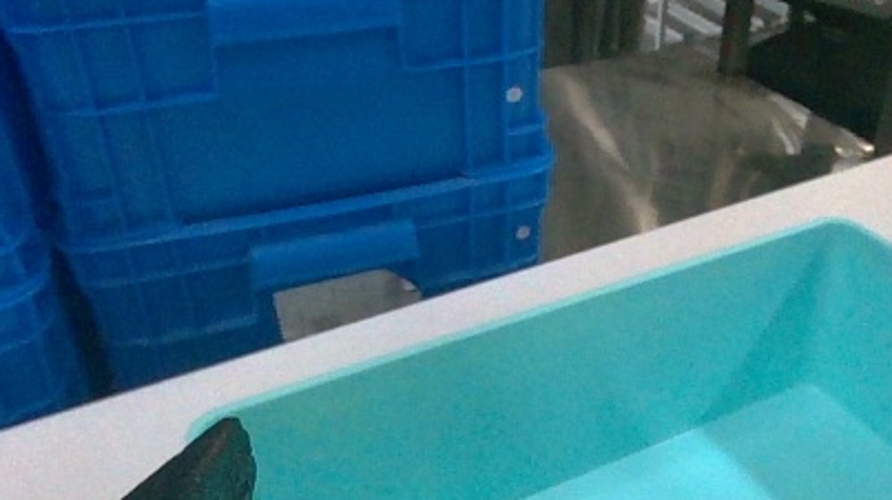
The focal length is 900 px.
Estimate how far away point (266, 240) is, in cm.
56.0
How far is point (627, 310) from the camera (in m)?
0.40
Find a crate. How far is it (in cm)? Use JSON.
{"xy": [209, 87], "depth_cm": 50.8}
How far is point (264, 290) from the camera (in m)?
0.58
